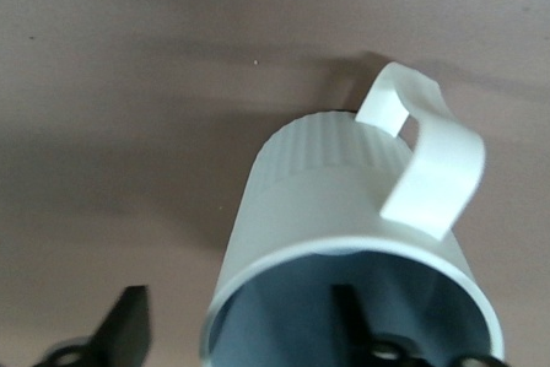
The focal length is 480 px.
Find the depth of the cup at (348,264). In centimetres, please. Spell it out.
twenty-one centimetres
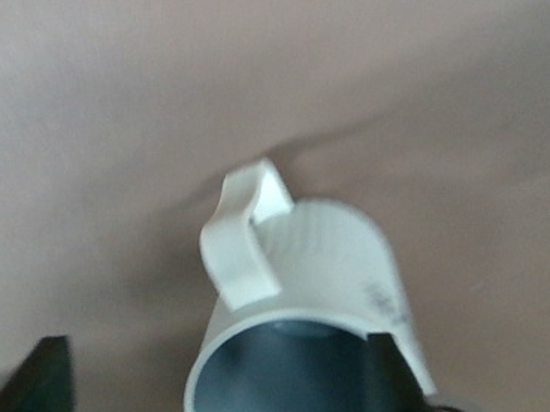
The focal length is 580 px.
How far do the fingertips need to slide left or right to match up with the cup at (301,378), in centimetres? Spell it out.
three centimetres to the right
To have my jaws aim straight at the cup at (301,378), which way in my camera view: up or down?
down
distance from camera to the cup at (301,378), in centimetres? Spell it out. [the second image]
twenty-three centimetres
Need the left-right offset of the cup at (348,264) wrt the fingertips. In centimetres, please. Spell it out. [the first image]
five centimetres to the right
